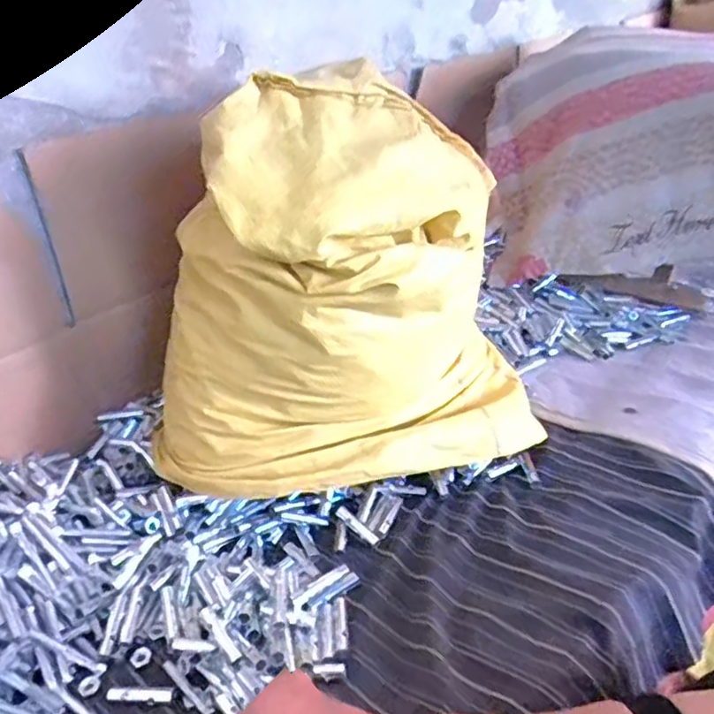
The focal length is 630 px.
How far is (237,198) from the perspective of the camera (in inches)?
17.49

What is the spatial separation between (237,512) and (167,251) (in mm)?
260

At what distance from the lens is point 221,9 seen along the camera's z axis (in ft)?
1.98

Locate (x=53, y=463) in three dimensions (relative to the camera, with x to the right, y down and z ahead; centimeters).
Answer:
(-27.3, 9.6, 56.9)

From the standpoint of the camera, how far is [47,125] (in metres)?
0.52

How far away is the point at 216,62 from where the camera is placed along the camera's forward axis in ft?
2.03

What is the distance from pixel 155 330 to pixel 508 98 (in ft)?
1.73

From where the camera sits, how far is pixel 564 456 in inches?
23.94

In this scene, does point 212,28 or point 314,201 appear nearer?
point 314,201

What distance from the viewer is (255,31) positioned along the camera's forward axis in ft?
2.06

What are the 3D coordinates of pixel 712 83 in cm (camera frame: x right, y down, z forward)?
(39.2, -30.1, 69.9)

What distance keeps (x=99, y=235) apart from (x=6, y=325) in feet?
0.38

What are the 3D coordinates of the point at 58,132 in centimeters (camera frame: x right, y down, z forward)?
(-24.8, -18.7, 52.7)

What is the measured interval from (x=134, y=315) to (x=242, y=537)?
0.24 m

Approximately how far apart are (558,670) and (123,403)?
1.521 ft

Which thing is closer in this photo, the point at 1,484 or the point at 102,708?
the point at 102,708

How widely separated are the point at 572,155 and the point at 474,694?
1.918ft

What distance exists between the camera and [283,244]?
44.2cm

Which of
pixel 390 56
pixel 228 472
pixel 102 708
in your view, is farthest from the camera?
pixel 390 56

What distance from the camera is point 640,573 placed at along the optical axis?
1.555 ft

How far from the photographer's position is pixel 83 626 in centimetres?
46.5

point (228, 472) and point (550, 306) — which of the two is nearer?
point (228, 472)

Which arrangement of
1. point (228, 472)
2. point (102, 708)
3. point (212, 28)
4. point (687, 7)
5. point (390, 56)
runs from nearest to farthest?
1. point (102, 708)
2. point (228, 472)
3. point (212, 28)
4. point (390, 56)
5. point (687, 7)
